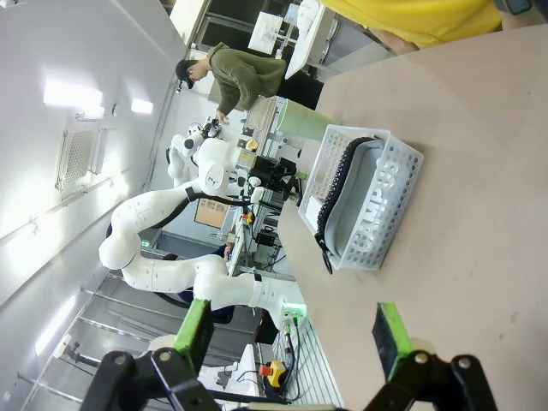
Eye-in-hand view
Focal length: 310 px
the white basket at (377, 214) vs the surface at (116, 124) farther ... The surface at (116, 124)
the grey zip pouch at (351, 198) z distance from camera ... 0.46 meters
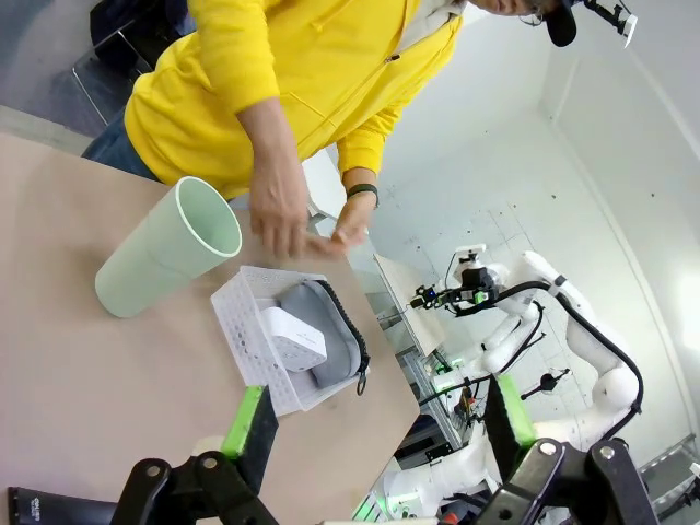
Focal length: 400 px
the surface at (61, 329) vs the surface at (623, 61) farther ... The surface at (623, 61)
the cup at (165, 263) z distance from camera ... 0.34 meters
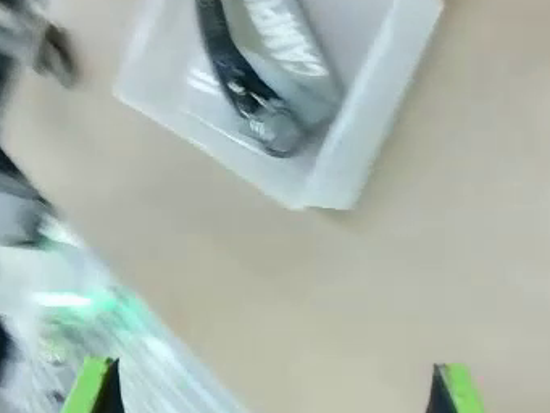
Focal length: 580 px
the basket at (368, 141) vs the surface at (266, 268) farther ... The surface at (266, 268)
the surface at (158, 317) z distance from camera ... 0.60 meters
